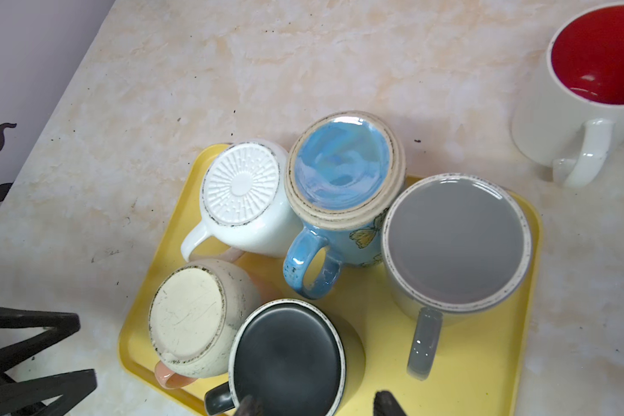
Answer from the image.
After the wrist spins the camera half a turn around its viewing axis, where would the white mug at pixel x=623, y=58 be relative to the cream mug at pixel x=209, y=295: right or left? -> left
To push the blue mug at pixel x=346, y=161 toward the cream mug at pixel x=209, y=295, should I put my hand on the left or right side of the blue mug at pixel x=346, y=161, as seen from the camera? -> right
If I put my fingers on the right side of the white mug at pixel x=623, y=58, from the camera's view, are they between the white mug at pixel x=623, y=58 and the blue mug at pixel x=346, y=161? -> no
Hit the yellow tray at pixel x=457, y=405 from its right side, as seen in the image: would it move toward the picture's middle? -> yes
If you guide a person sharing the camera's view toward the yellow tray at pixel x=457, y=405 by clock directions, with 12 straight ahead, is it closer to 3 o'clock or 9 o'clock? -> 3 o'clock
